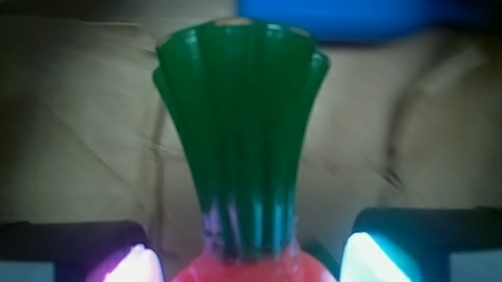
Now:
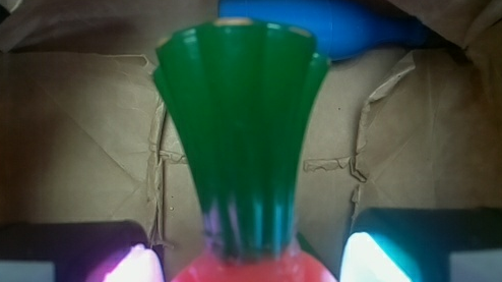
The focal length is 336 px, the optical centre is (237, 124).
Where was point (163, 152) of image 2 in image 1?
[160, 147]
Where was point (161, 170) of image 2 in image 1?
[157, 170]
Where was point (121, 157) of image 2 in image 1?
[107, 153]
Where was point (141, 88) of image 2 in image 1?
[133, 66]
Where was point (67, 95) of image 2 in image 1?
[38, 71]
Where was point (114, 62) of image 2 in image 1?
[99, 31]
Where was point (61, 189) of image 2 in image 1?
[31, 191]
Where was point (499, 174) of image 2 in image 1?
out of view
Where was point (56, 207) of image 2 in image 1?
[24, 211]
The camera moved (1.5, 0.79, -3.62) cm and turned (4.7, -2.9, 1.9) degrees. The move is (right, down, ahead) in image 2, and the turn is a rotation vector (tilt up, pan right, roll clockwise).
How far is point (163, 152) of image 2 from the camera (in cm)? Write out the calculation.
In image 1: (160, 147)
Lens distortion: small
Without the rotation = (160, 147) rotated by (-4.7, 2.9, -1.9) degrees = (178, 177)
Shift in y = 177 - 152 = 25 px
Pixels from centre = 177 - 124 = 53 px
Depth = (focal length · move down - pixels from centre · move ahead) / shift = (336 · 0.79 - 53 · (-3.62)) / 25 = (265.44 - (-191.86)) / 25 = 457.3 / 25 = 18.3 cm
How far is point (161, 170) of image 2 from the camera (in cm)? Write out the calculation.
In image 1: (157, 170)
Lens distortion: small
Without the rotation = (157, 170) rotated by (-4.7, 2.9, -1.9) degrees = (176, 200)
Shift in y = 200 - 170 = 30 px
Pixels from centre = 200 - 124 = 76 px
Depth = (focal length · move down - pixels from centre · move ahead) / shift = (336 · 0.79 - 76 · (-3.62)) / 30 = (265.44 - (-275.12)) / 30 = 540.56 / 30 = 18.0 cm
